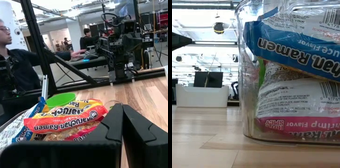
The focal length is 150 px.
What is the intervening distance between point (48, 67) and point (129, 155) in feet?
2.48

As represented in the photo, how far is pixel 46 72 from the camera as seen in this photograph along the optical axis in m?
0.80

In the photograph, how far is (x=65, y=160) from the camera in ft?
0.12

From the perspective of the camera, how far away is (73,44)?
16.919 ft

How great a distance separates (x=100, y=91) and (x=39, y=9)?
16.714ft

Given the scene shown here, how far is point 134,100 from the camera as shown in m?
0.53

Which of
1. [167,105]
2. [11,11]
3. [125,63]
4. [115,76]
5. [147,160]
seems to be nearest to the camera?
[147,160]

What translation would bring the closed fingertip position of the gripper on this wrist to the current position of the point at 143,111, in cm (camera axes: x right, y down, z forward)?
(15.8, 6.6, 34.6)

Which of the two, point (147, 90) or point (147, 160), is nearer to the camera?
point (147, 160)

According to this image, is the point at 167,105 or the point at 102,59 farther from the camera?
the point at 102,59

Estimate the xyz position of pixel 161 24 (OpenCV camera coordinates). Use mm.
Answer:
(2476, -1908, 4554)

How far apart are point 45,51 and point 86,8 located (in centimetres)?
478.8

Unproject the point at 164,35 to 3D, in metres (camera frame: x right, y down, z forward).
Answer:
(2.799, -1.694, 4.924)

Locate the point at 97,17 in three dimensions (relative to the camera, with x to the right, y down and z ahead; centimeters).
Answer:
(45.0, -221.1, 501.1)

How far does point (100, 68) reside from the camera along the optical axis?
1262 mm

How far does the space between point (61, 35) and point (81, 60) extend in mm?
4025

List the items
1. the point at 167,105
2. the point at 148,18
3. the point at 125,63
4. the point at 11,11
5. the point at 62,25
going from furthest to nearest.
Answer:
1. the point at 62,25
2. the point at 148,18
3. the point at 11,11
4. the point at 125,63
5. the point at 167,105

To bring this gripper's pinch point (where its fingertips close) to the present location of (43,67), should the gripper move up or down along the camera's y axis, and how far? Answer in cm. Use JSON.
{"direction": "up", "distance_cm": 10.2}

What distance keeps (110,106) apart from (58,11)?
5.13 metres

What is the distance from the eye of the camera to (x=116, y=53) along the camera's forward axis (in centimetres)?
67.9

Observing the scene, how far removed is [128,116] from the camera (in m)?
0.08

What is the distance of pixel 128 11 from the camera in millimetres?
1124

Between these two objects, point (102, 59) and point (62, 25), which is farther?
point (62, 25)

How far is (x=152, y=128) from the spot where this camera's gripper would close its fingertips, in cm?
4.1

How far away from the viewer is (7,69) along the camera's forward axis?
0.85 m

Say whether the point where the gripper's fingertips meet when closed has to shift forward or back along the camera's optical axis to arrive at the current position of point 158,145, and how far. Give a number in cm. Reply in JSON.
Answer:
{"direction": "back", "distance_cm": 6.0}

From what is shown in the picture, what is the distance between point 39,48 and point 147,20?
4.59 m
